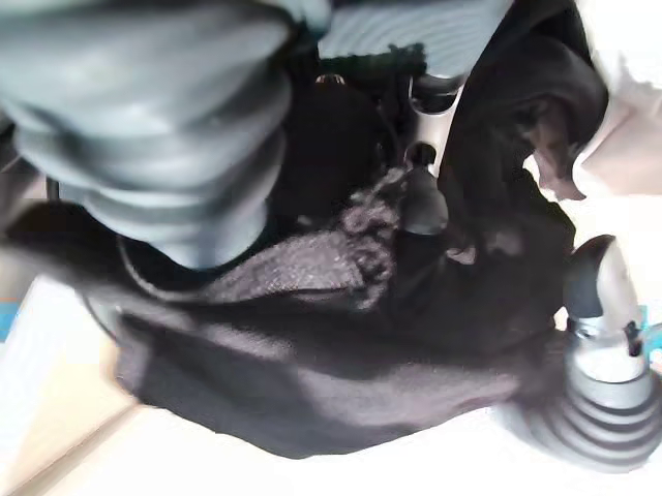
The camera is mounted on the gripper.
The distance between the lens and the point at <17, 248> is 2.7 inches.
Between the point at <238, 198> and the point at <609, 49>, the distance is 9.3 inches.
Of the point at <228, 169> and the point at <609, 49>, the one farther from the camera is the point at <609, 49>.
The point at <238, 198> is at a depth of 2.9 inches.
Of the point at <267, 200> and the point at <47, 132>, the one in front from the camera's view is the point at <47, 132>.
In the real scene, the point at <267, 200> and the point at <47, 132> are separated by 1.8 inches, point to point.
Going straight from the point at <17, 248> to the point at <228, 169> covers 1.9 inches.
